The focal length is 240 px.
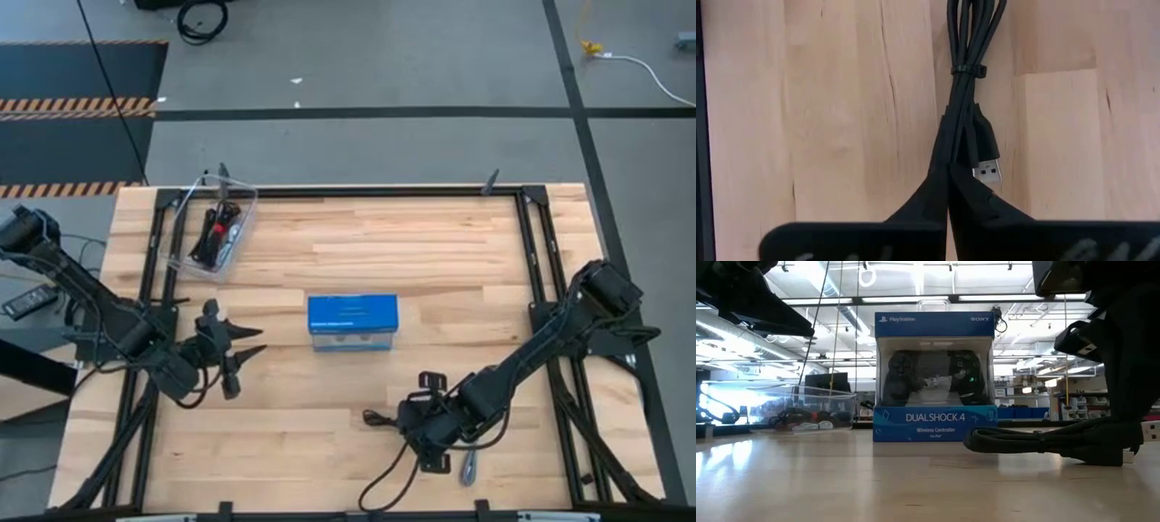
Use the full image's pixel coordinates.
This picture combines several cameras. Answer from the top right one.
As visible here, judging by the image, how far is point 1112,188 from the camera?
0.13m

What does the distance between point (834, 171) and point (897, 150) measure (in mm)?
40

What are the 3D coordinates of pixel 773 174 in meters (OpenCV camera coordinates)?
(-0.093, 0.026, 0.142)

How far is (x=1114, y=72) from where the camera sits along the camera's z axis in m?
0.13

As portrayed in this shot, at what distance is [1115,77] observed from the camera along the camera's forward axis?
0.416 ft

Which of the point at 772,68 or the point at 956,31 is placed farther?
the point at 772,68

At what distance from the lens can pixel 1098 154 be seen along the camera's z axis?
12.8 cm

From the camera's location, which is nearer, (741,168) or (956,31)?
(956,31)

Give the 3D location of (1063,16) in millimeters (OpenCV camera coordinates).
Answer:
(76, -64, 129)

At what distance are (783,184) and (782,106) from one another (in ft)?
0.16

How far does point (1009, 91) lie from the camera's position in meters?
0.13

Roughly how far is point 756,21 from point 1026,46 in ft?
0.53

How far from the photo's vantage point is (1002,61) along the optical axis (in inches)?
5.17

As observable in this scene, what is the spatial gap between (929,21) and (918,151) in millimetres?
74

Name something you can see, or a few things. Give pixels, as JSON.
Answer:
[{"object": "black USB-C cable", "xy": [965, 86]}]

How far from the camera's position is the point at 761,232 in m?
0.14

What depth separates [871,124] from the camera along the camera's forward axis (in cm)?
13.7
